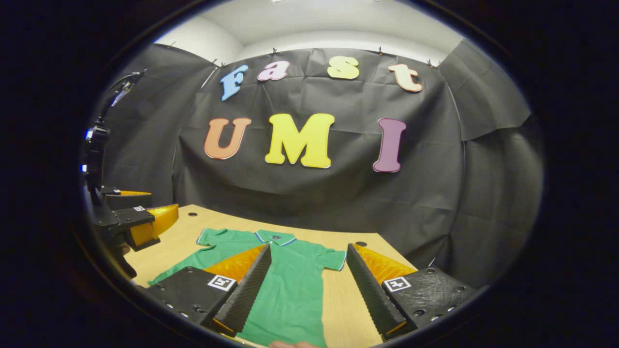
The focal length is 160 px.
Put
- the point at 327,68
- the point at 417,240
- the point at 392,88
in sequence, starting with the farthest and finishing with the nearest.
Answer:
the point at 327,68 > the point at 392,88 > the point at 417,240

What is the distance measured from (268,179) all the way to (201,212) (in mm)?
492

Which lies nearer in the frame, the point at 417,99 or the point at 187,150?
the point at 417,99

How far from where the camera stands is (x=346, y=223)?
0.774 meters

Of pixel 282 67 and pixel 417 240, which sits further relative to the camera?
pixel 282 67

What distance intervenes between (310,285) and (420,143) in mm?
850

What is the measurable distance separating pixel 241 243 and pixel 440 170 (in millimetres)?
1024

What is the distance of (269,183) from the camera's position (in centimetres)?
79.4

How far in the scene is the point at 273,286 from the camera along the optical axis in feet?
1.014

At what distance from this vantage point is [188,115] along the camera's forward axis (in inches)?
31.81

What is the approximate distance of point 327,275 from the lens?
394 mm

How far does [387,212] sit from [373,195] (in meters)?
0.132

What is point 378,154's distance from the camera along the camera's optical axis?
27.32 inches

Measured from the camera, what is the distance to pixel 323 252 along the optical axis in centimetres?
54.1

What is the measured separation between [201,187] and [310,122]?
0.825m

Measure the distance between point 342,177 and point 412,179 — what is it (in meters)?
0.375

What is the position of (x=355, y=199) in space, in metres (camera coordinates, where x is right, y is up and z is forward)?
(0.223, -0.121, 0.753)

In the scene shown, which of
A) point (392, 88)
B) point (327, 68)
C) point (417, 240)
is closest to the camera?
point (417, 240)

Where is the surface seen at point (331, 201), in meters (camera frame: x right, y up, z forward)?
(0.104, -0.132, 0.770)

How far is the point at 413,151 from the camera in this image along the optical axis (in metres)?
0.657

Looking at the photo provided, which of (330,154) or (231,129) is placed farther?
(231,129)

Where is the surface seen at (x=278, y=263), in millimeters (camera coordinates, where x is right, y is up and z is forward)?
(-106, -316, 433)

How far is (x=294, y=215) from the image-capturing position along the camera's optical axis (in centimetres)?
80.2
